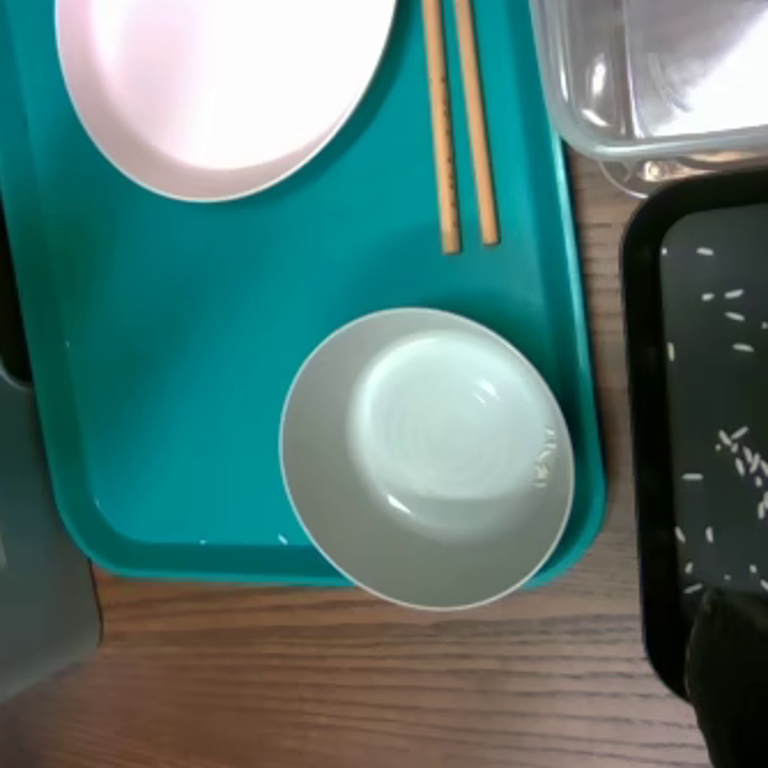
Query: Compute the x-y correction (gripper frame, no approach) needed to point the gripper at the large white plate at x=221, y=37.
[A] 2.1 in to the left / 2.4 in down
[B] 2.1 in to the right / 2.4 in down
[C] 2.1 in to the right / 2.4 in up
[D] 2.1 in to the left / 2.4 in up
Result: [D]
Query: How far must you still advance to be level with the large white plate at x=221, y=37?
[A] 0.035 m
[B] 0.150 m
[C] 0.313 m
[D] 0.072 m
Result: [C]
